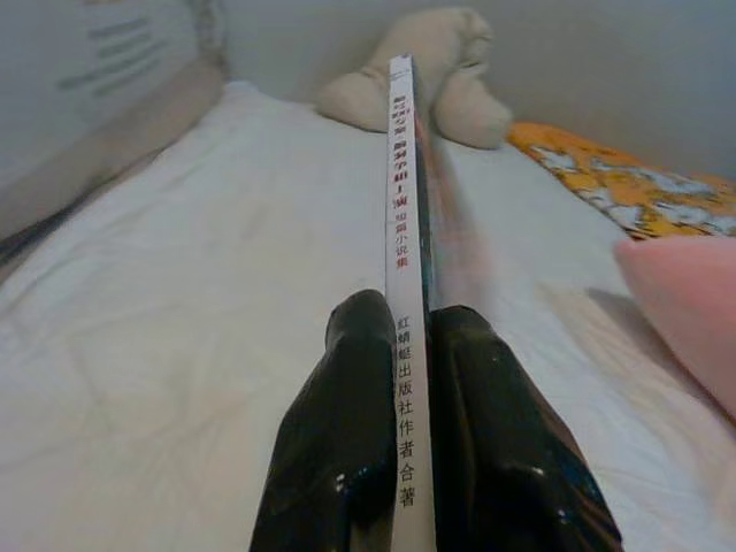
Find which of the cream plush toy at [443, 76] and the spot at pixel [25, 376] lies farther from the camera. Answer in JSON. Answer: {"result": "cream plush toy at [443, 76]"}
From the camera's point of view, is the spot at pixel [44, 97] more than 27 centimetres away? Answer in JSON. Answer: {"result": true}
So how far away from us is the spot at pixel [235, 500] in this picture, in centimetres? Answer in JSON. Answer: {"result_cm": 27.1}
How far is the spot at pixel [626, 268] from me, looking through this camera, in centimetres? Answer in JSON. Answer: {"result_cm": 53.8}
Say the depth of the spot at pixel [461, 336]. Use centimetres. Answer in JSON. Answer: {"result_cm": 7.7}
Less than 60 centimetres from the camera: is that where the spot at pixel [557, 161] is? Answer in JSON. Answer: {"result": false}
